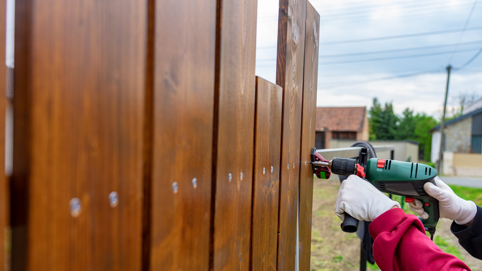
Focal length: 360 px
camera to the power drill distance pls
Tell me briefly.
Estimated at 921mm.
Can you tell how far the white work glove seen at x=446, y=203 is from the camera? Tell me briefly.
Around 914mm.
